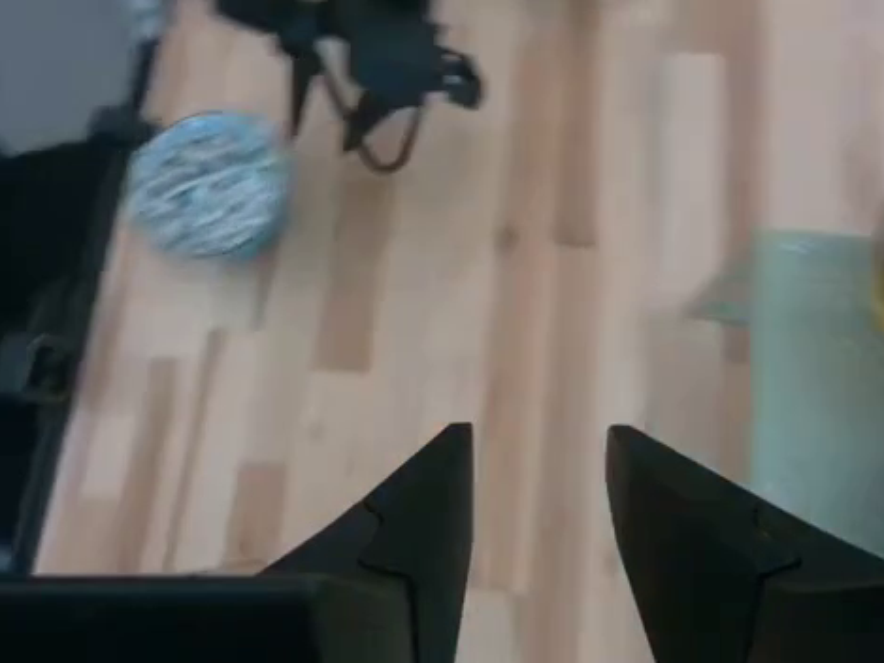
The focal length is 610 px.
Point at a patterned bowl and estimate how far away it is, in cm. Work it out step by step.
Position in the image: (208, 176)
Endpoints: (129, 184), (287, 184)
Span in pixels = 287 − 129 = 158 px
Actual span ≈ 11.8 cm
Distance = focal length × actual span ÷ span in pixels = 610 × 11.8 ÷ 158 = 45.6 cm
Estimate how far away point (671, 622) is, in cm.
7.9
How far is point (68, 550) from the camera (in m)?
0.447
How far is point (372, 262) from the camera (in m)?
0.488
